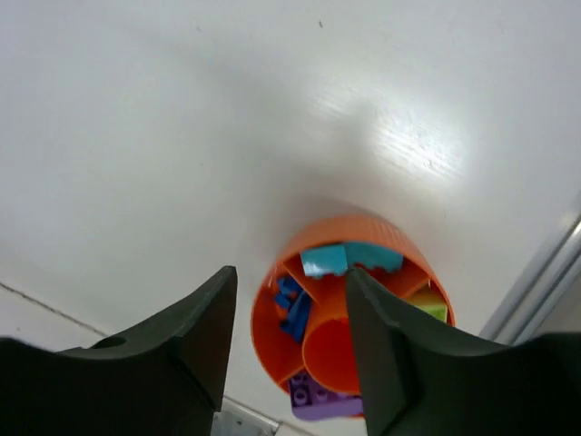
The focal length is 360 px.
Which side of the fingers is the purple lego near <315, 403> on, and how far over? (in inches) Taken left-right from the claw, the purple lego near <315, 403> is located 0.6 inches to the right.
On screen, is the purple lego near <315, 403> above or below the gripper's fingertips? The purple lego near <315, 403> appears below the gripper's fingertips in the shot.
